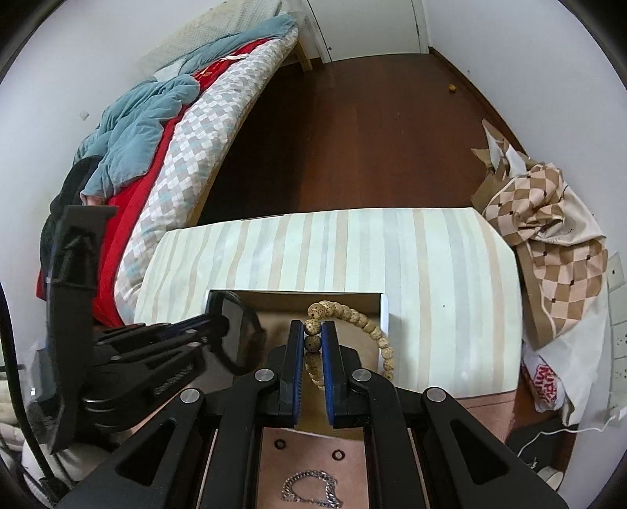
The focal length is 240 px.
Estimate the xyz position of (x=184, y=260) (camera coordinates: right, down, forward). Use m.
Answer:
(-0.211, -0.009, 0.363)

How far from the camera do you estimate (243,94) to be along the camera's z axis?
65.6 cm

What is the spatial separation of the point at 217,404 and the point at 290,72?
2.27 m

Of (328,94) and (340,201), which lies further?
(328,94)

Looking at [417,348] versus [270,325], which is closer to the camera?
[417,348]

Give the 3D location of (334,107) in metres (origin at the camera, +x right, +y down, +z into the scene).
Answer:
(0.125, -0.885, 1.131)

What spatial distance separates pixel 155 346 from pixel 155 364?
2.0 centimetres

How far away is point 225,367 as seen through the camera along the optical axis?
0.749ft

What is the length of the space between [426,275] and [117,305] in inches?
20.65

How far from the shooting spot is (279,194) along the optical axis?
95.8cm

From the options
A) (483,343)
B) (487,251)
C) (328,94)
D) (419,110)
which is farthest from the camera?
(328,94)

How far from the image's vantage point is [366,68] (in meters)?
1.28

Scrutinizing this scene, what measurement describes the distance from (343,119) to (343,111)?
0.08 m

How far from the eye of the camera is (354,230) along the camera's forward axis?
286 mm

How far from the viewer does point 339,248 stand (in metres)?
0.28

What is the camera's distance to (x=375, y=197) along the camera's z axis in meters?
0.82

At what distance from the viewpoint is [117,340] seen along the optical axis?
129 mm
